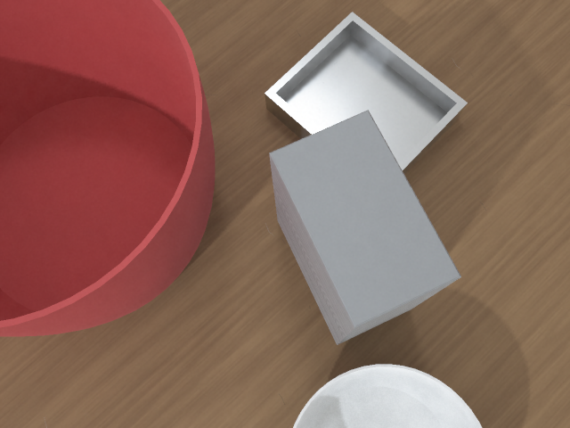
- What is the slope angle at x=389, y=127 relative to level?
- About 0°.
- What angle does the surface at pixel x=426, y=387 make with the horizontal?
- About 73°.
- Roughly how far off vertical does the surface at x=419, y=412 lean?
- About 90°.
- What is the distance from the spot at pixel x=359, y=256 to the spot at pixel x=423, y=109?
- About 19 cm.
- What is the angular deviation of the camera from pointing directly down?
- About 17°.
